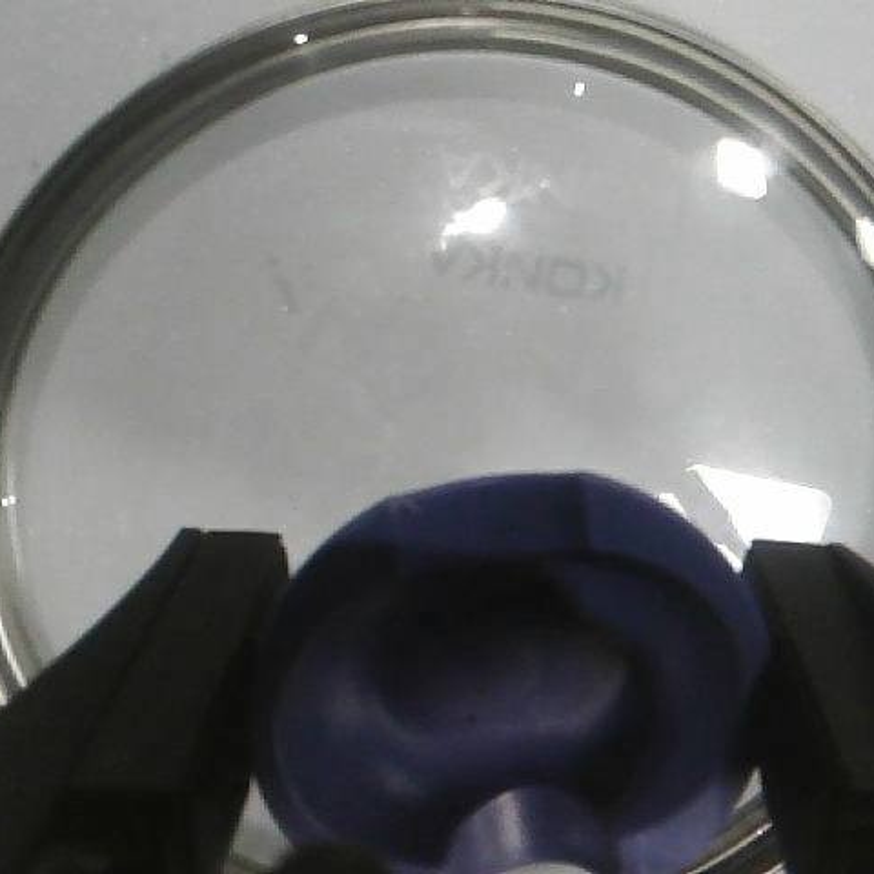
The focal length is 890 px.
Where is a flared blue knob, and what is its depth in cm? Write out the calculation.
Position in the image: (507, 676)
Edges: (263, 672), (760, 672)
Size in the image = 760 - 263 = 497 px
True size: about 5.2 cm
Distance = focal length * true size / size in the image = 890 * 5.2 / 497 = 9.3 cm
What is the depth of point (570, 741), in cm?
9.5
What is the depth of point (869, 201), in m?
0.154
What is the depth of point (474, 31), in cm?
14.1
